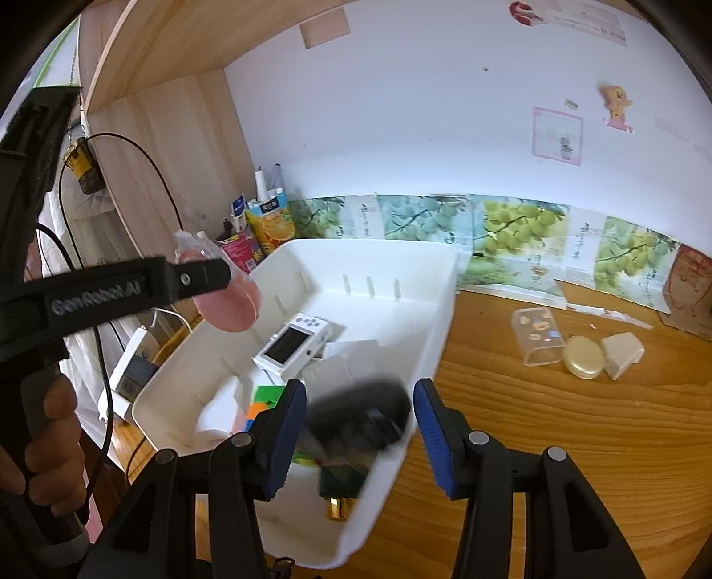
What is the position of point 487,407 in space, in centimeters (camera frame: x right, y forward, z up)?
(11.8, 22.7, -8.6)

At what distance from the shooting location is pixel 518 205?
0.32 m

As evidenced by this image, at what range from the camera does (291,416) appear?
92 millimetres

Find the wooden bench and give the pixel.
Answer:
(593, 423)

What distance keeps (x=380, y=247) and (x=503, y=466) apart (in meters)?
0.29

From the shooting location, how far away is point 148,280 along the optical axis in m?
0.07

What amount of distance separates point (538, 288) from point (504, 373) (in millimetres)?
156

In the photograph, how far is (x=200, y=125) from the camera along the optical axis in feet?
1.16

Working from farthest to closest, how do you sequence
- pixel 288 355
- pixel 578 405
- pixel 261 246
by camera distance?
pixel 261 246 > pixel 288 355 > pixel 578 405

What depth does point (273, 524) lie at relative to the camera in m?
0.18

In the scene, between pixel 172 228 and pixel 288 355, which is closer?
pixel 288 355

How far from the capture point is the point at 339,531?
16.9 centimetres

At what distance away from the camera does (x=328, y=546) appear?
0.522ft

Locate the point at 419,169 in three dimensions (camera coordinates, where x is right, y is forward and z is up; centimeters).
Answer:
(8.7, 36.3, 21.7)

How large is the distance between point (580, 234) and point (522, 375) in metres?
0.24

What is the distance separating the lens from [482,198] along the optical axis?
34.6 cm

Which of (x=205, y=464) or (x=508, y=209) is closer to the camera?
(x=205, y=464)

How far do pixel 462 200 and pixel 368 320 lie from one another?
8.70 inches
